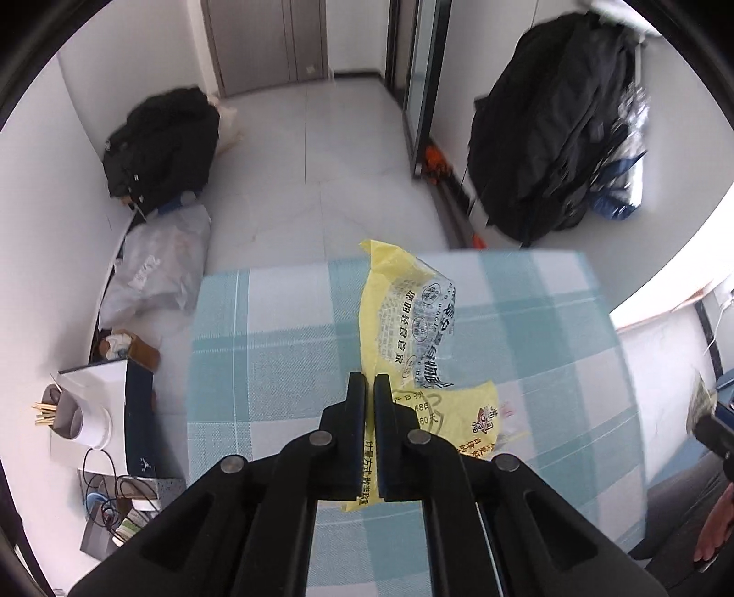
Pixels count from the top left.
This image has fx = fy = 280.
Which is farther out, point column 257, row 385 or point column 403, row 335?
point column 257, row 385
Which is farther out, point column 581, row 374 or point column 440, row 413?
point column 581, row 374
Which is farther out, point column 309, row 239 or point column 581, row 328?
point column 309, row 239
Check whether the distance from the camera to point column 362, row 419 exceeds 7 inches. True or false?
false
Now find how far point column 309, row 239 is from point column 581, row 374.
30.6 inches
